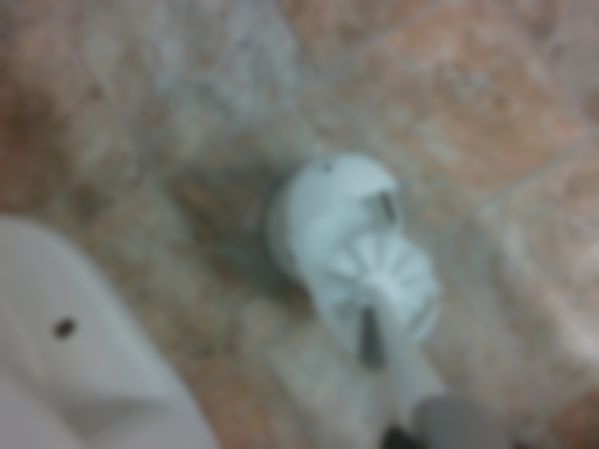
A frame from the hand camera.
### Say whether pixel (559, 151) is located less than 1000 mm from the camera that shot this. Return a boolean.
true

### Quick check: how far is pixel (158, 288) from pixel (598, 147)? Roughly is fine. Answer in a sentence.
The segment joining pixel (158, 288) and pixel (598, 147) has a length of 376 mm.

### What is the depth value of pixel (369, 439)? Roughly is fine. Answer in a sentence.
Pixel (369, 439) has a depth from the camera of 487 mm.

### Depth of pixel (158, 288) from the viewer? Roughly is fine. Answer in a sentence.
The z-distance from the camera to pixel (158, 288) is 487 mm.

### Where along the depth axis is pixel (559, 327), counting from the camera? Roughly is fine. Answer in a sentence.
The picture puts pixel (559, 327) at a depth of 485 mm.

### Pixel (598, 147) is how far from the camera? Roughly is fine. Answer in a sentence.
The camera sees pixel (598, 147) at a depth of 509 mm.

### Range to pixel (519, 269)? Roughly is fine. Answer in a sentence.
Looking through the camera, pixel (519, 269) is about 490 mm away.

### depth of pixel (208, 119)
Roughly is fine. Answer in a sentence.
Pixel (208, 119) has a depth from the camera of 498 mm.

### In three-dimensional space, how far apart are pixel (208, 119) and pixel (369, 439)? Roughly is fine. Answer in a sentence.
distance from pixel (208, 119) to pixel (369, 439) is roughly 284 mm

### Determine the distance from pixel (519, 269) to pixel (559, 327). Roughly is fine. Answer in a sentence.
The direct distance between pixel (519, 269) and pixel (559, 327) works out to 53 mm.

